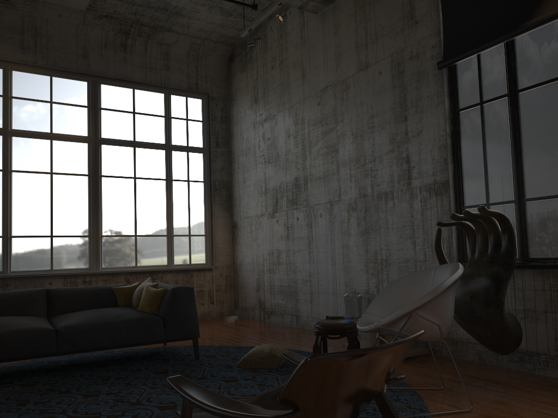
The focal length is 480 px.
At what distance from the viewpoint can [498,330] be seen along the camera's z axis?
3.99 m

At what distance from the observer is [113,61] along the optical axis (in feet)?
27.9

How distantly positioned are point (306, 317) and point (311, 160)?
2.37m

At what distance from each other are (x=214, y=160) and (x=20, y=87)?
3.47m

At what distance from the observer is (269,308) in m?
8.25

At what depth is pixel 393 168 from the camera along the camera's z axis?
580 centimetres

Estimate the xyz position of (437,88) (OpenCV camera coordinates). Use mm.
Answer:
(1723, -1483, 5256)

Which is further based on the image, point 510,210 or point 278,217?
point 278,217

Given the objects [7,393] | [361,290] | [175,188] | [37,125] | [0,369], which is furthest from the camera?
[175,188]

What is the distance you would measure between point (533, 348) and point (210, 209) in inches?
249

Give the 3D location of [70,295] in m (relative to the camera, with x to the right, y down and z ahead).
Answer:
(-2.41, 0.82, 5.58)

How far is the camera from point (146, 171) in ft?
28.7

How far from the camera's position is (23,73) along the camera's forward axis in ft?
25.6

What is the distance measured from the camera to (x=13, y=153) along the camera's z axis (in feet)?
25.1

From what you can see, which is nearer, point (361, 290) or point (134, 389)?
point (134, 389)

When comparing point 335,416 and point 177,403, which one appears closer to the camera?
point 335,416

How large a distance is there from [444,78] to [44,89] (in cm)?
631

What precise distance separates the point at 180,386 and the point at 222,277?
7.18 meters

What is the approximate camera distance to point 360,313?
5.47 m

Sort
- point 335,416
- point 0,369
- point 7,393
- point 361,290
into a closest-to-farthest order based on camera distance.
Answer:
point 335,416 → point 7,393 → point 0,369 → point 361,290

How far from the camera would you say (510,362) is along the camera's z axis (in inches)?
178

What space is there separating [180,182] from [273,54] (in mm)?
2873

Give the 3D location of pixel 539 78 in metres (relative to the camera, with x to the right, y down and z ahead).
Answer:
(2.38, -1.34, 4.41)
